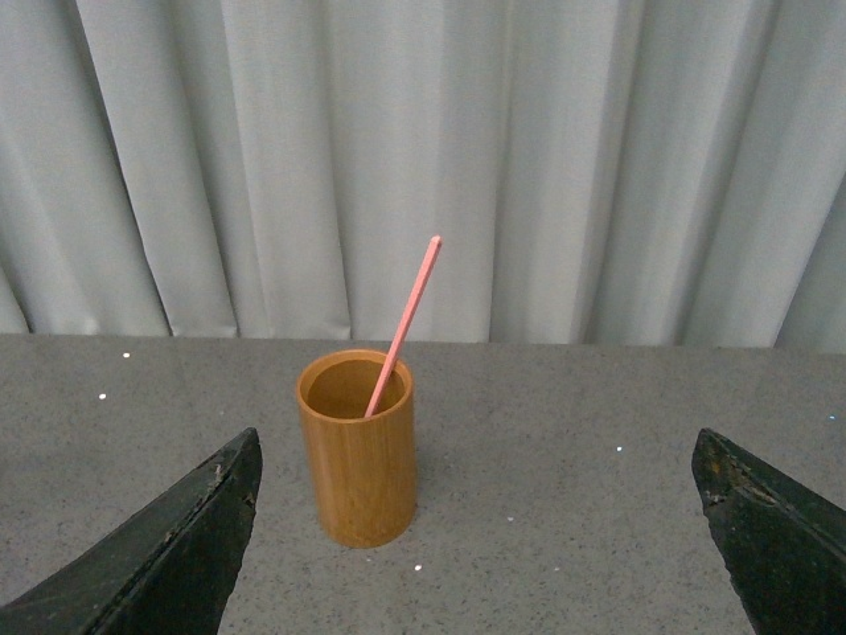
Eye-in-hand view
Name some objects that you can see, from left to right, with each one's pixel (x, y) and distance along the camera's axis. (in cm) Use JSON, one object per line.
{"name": "brown cup", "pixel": [364, 470], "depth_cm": 35.7}
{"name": "pink straw", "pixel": [434, 246], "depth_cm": 36.8}
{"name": "gray curtain", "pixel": [590, 171], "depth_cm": 54.1}

